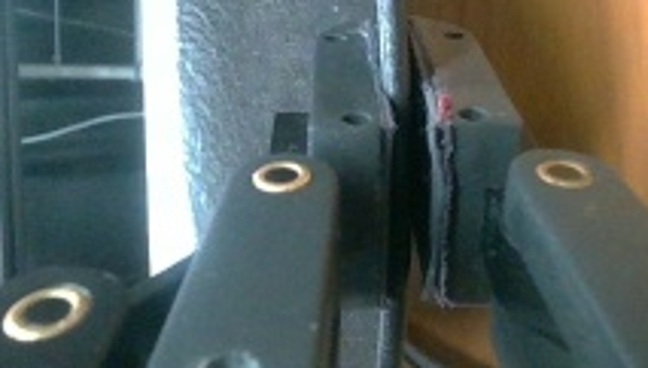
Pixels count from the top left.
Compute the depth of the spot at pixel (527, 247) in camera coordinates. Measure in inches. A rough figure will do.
3 inches.
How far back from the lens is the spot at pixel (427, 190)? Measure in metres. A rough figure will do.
0.10 metres.
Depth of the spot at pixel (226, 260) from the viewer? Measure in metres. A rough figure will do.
0.07 metres.
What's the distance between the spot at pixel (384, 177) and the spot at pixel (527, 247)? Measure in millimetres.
23 millimetres.
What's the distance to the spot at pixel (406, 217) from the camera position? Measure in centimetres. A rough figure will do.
10 centimetres.
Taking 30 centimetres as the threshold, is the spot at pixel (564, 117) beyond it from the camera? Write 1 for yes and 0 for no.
0
